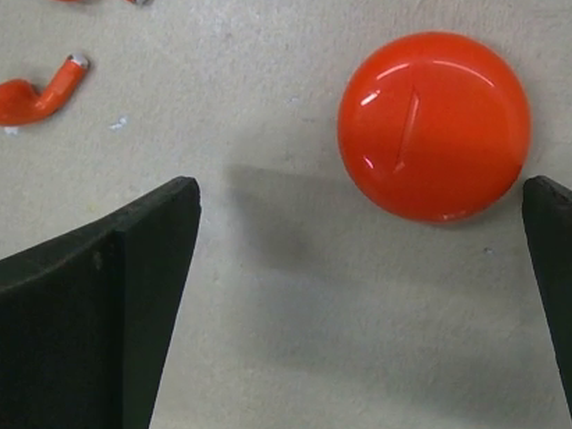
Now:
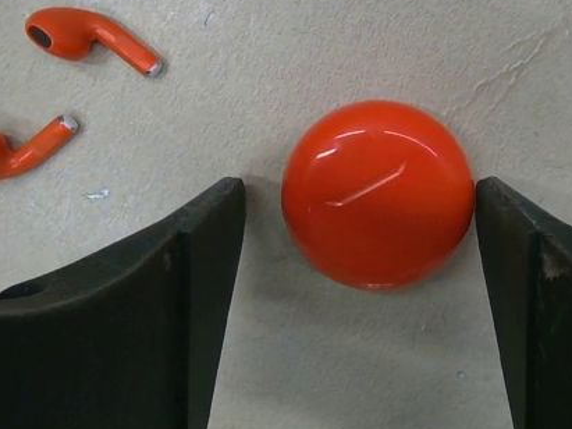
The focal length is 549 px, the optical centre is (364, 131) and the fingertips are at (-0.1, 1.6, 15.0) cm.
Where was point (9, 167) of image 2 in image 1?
[37, 110]
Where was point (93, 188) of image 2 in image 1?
[113, 119]
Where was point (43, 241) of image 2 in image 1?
[82, 175]
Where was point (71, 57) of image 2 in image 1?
out of view
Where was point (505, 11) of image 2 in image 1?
out of view
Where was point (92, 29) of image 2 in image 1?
out of view
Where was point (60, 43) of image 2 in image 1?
out of view
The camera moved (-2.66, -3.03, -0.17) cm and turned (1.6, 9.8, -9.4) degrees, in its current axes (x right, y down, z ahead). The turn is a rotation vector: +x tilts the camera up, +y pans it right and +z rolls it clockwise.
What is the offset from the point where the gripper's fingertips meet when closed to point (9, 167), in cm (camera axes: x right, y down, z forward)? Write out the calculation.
Match in image 1: (37, 110)
Lens distortion: small
With the camera's turn undone = (37, 110) rotated by (-1.6, -9.8, 9.4) degrees = (-97, 55)
Shift in y = 55 - 167 = -112 px
Pixels from centre = 55 - 131 = -76 px
Depth = (focal length * move down - pixels from centre * move ahead) / shift = (549 * (-3.03) - (-76) * (-0.17)) / (-112) = (-1663.47 - 12.92) / (-112) = -1676.39 / (-112) = 15.0 cm
Right of the camera ≈ -9.9 cm
Down from the camera ≈ 1.0 cm
Offset = (right, down, depth) - fingertips = (-9.9, 1.0, 15.0) - (-0.1, 1.6, 15.0) = (-9.8, -0.6, 0.0) cm
Between the fingers? no
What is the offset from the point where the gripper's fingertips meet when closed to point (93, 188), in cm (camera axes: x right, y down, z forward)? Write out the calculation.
Match in image 1: (113, 119)
Lens distortion: small
With the camera's turn undone = (113, 119) rotated by (-1.6, -9.8, 9.4) degrees = (-6, 81)
Shift in y = 81 - 188 = -107 px
Pixels from centre = 81 - 131 = -50 px
Depth = (focal length * move down - pixels from centre * move ahead) / shift = (549 * (-3.03) - (-50) * (-0.17)) / (-107) = (-1663.47 - 8.5) / (-107) = -1671.97 / (-107) = 15.6 cm
Right of the camera = (x - centre x) * depth / focal length = (93 - 364) * 15.6 / 549 = -7.7 cm
Down from the camera = (y - centre y) * depth / focal length = (188 - 131) * 15.6 / 549 = 1.6 cm
Offset = (right, down, depth) - fingertips = (-7.7, 1.6, 15.6) - (-0.1, 1.6, 15.0) = (-7.6, 0.0, 0.6) cm
Between the fingers? no
